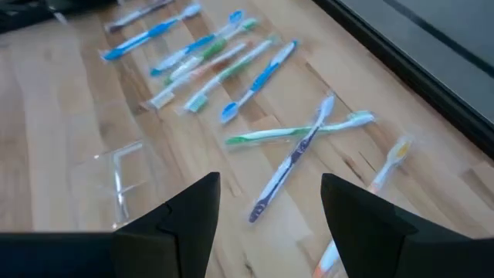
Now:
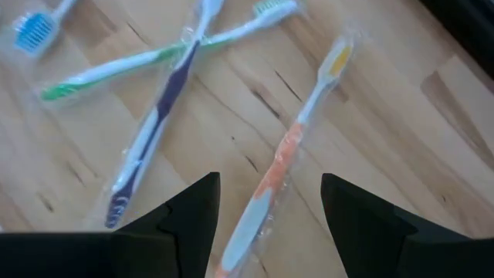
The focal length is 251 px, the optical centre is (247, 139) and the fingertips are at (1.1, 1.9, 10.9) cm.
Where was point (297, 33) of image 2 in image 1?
[373, 132]
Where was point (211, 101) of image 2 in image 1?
[319, 163]
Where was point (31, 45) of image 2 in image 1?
[225, 117]
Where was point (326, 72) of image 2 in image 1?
[393, 155]
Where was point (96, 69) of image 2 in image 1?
[255, 133]
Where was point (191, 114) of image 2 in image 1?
[307, 168]
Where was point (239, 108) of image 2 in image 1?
[335, 169]
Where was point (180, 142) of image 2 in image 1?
[298, 183]
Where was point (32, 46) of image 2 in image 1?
[225, 117]
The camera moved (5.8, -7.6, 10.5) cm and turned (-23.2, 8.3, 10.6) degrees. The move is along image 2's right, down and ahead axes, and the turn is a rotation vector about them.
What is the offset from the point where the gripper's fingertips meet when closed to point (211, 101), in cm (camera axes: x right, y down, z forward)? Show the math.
Same point in image 1: (319, 163)
Lens distortion: small
With the camera's turn undone = (319, 163) rotated by (23.2, -8.3, -10.6) degrees = (277, 49)
Disparity in x = 277 − 211 = 66 px
Pixels from centre = 277 − 247 = 30 px
Depth = (focal length × move right − pixels from centre × move ahead) / disparity = (251 × 5.8 − 30 × 10.5) / 66 = (1455.8 − 315) / 66 = 1140.8 / 66 = 17.3 cm
Right of the camera = (x − centre x) × depth / focal length = (211 − 247) × 17.3 / 251 = -2.5 cm
Down from the camera = (y − centre y) × depth / focal length = (101 − 139) × 17.3 / 251 = -2.6 cm
From the fingertips = (right, down, depth) − fingertips = (-2.5, -2.6, 17.3) − (1.1, 1.9, 10.9) = (-3.6, -4.5, 6.4) cm
Would the fingertips close on that exact spot? no
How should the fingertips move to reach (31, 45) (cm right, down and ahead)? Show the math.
Same point in image 1: (225, 117)
Lens distortion: small
With the camera's turn undone = (225, 117) rotated by (23.2, -8.3, -10.6) degrees = (167, 12)
Disparity in x = 167 − 31 = 136 px
Pixels from centre = 167 − 247 = -80 px
Depth = (focal length × move right − pixels from centre × move ahead) / disparity = (251 × 5.8 − (-80) × 10.5) / 136 = (1455.8 − (-840)) / 136 = 2295.8 / 136 = 16.9 cm
Right of the camera ≈ -14.7 cm
Down from the camera ≈ -6.4 cm
From the fingertips = (right, down, depth) − fingertips = (-14.7, -6.4, 16.9) − (1.1, 1.9, 10.9) = (-15.8, -8.3, 6.0) cm
Would the fingertips close on that exact spot? no
